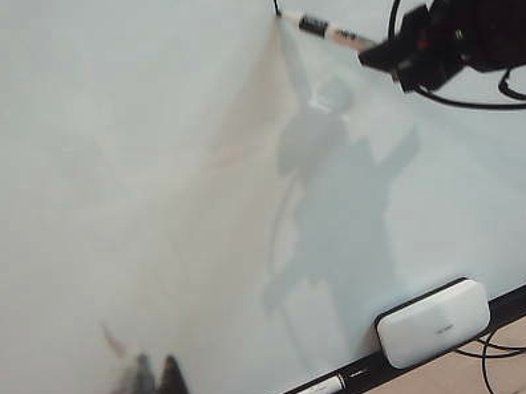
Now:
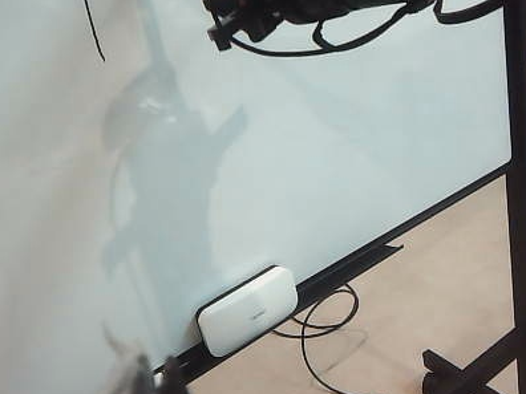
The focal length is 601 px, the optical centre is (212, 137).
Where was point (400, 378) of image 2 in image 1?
out of view
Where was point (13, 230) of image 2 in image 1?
[198, 221]
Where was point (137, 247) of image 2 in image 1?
[315, 246]
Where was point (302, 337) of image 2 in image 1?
[483, 357]
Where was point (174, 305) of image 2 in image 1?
[352, 310]
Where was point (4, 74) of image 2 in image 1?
[194, 71]
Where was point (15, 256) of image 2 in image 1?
[199, 246]
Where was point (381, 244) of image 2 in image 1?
out of view
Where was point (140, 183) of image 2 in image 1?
[320, 182]
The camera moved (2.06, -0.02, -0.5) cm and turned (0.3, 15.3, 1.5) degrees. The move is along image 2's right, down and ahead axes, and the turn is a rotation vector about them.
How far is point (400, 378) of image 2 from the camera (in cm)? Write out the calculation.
Match in image 1: out of view, so can't triangulate
Depth ≈ 145.4 cm
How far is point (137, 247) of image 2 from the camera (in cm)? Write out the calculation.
Match in image 1: (315, 246)
Lens distortion: small
Without the rotation = (315, 246) rotated by (-0.3, -15.3, -1.5) degrees = (156, 248)
Disparity in x = 156 - 137 = 19 px
Pixels from centre = 156 - 212 = -56 px
Depth = (focal length × move right - pixels from centre × move ahead) / disparity = (601 × 2.06 - (-56) × (-0.5)) / 19 = (1238.06 - 28) / 19 = 1210.06 / 19 = 63.7 cm
